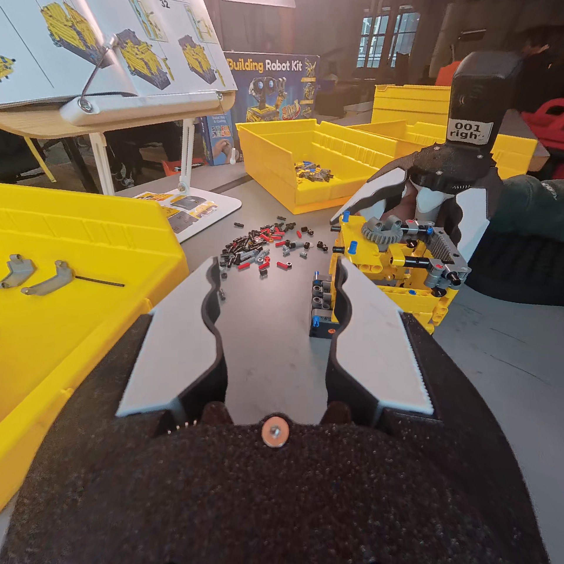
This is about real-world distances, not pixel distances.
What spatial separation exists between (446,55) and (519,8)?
3.017 feet

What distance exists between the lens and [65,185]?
2048 mm

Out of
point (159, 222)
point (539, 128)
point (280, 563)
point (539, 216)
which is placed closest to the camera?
point (280, 563)

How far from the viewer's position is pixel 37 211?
0.24 meters

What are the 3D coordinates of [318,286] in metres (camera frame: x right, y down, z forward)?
(0.036, 0.005, 0.234)

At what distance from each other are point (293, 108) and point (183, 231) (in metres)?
0.52

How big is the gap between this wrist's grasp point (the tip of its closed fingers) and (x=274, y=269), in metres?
0.15

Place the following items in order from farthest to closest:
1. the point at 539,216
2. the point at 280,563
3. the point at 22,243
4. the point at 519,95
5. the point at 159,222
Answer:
the point at 519,95, the point at 539,216, the point at 22,243, the point at 159,222, the point at 280,563

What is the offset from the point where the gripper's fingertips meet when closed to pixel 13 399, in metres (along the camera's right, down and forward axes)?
(-0.201, 0.103, 0.025)

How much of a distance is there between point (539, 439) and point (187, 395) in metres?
0.24

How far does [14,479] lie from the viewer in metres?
0.12

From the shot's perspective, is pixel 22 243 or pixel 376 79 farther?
pixel 376 79

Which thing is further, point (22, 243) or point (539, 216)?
point (539, 216)

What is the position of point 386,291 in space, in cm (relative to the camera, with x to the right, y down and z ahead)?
(7.7, 0.7, 17.4)

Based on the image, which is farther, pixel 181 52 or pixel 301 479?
pixel 181 52

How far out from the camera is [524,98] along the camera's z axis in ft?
9.93

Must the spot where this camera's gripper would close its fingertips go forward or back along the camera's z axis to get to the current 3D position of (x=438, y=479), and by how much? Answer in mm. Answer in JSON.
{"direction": "back", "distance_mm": 107}

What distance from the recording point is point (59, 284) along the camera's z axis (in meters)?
0.27

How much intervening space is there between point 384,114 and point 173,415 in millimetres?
876

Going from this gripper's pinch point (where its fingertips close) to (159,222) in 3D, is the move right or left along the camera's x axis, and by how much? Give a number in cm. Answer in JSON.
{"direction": "left", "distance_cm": 11.4}

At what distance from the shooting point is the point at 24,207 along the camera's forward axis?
0.24 meters

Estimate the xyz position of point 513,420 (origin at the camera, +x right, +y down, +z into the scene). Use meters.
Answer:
(0.171, 0.102, 0.175)

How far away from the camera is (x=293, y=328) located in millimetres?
236

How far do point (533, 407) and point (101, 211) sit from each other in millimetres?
404

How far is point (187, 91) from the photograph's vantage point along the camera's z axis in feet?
1.03

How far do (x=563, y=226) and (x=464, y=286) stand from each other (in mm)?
162

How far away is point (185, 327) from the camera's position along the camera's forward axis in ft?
0.28
